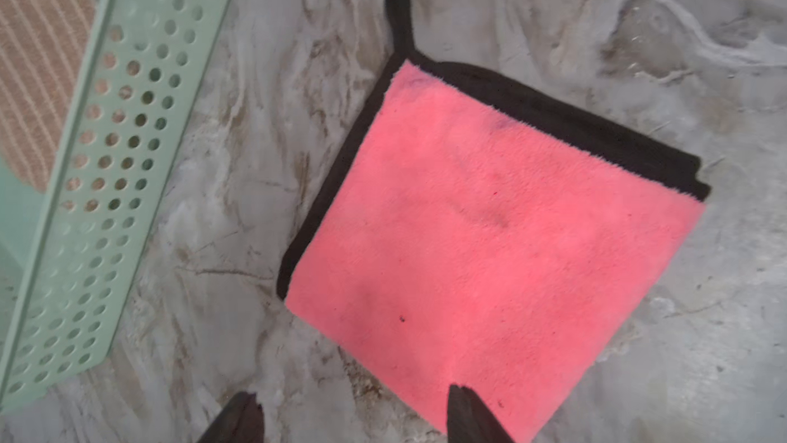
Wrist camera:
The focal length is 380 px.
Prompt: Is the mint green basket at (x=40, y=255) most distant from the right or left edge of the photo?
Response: Right.

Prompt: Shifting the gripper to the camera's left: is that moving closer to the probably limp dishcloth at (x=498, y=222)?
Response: No.

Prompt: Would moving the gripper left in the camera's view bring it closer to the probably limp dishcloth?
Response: No.

